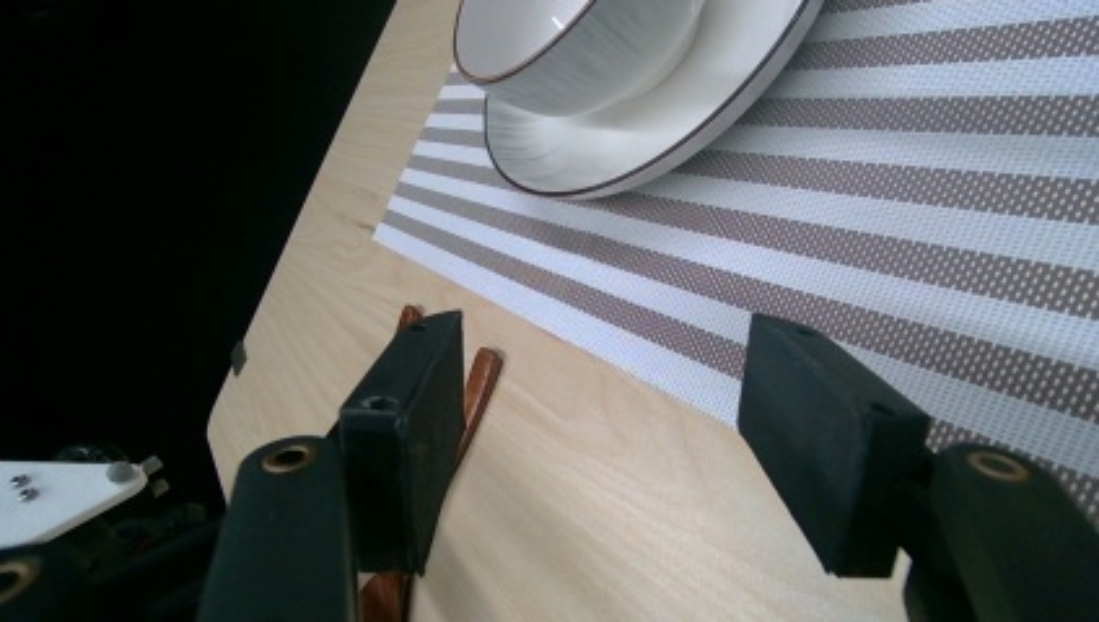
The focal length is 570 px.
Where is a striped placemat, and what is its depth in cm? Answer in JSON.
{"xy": [879, 216], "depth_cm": 17.0}
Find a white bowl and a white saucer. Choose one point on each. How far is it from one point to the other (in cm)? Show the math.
White bowl: pixel (563, 58), depth ≈ 19.4 cm
White saucer: pixel (584, 156), depth ≈ 26.2 cm
Difference across the image ≈ 1.9 cm
Depth difference = 26.2 - 19.4 = 6.8 cm
Total distance = sqrt(difference across the image^2 + depth difference^2) = sqrt(1.9^2 + 6.8^2) = 7.1 cm
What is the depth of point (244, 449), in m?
0.479
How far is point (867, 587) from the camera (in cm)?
14.2
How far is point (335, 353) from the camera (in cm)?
41.3
